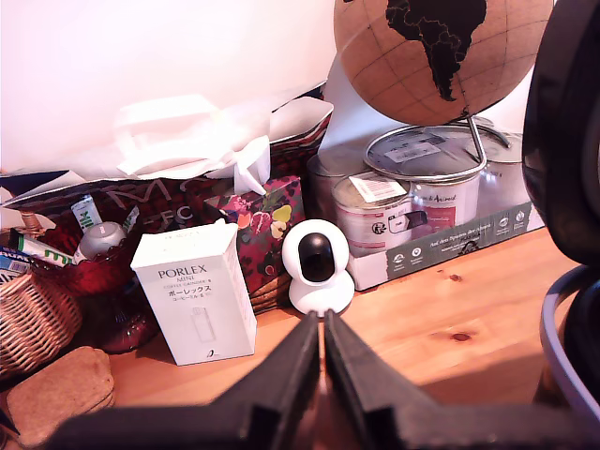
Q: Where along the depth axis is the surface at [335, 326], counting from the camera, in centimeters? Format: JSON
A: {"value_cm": 11.6}
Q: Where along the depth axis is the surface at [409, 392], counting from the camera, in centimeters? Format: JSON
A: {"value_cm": 8.3}
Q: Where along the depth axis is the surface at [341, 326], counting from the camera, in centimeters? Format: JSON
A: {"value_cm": 11.6}
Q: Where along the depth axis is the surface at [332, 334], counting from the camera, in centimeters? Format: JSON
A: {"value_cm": 11.1}
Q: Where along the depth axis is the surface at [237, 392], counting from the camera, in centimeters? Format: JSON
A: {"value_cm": 8.4}
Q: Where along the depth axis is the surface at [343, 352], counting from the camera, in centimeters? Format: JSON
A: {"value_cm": 10.0}
